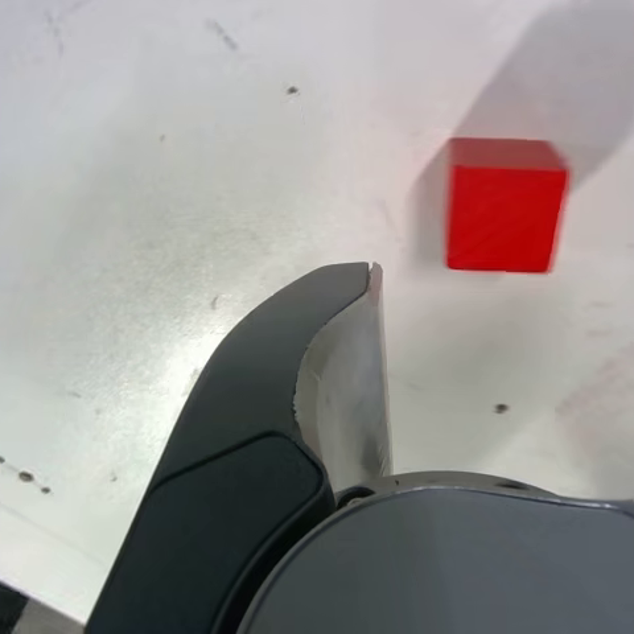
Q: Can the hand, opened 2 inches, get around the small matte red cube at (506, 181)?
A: yep
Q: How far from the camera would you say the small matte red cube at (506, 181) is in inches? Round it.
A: 7 inches
